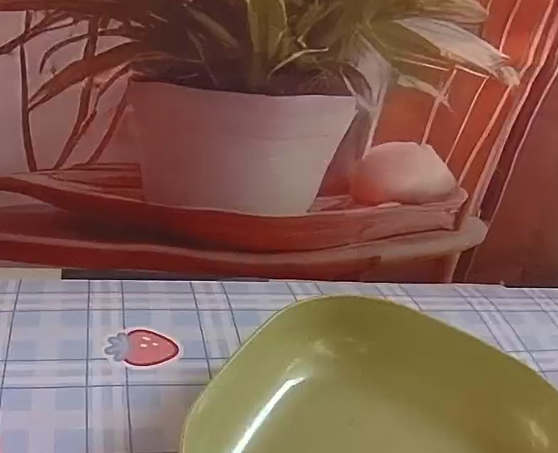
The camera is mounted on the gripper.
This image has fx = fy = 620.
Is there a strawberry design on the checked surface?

Yes, there is a strawberry design on it.

For this image, determine the depth of the green square plate @ (392, 438). Report lengths in centimeters. Format: JSON

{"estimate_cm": 20.8}

So how far away from us is the table @ (66, 329) in this picture, in centimeters? Format: JSON

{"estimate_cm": 24.6}

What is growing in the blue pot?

The pot is white; it holds a leafy plant.

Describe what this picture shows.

A shiny dish sits on a checked surface with a fruit design, in front of a backdrop showing a potted plant on a reddish wooden stand.

